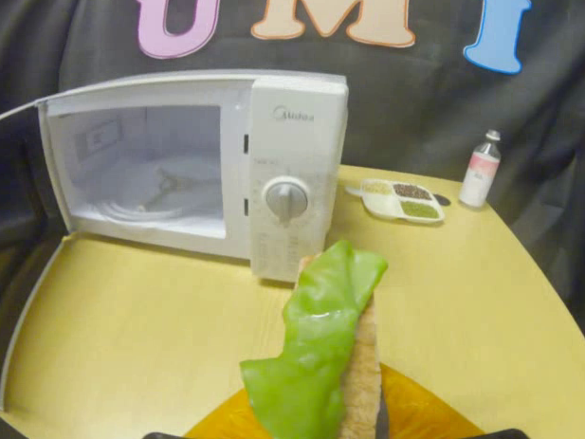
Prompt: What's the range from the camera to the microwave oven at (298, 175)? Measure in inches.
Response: Approximately 12.0 in.

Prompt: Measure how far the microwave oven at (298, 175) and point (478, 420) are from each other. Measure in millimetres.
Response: Approximately 354 mm.

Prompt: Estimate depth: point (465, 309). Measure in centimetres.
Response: Approximately 35.9 cm.

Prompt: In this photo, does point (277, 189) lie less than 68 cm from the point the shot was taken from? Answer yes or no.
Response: Yes.

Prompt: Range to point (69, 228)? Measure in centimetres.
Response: Approximately 43.1 cm.

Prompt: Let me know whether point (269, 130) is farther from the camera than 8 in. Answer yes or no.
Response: Yes.

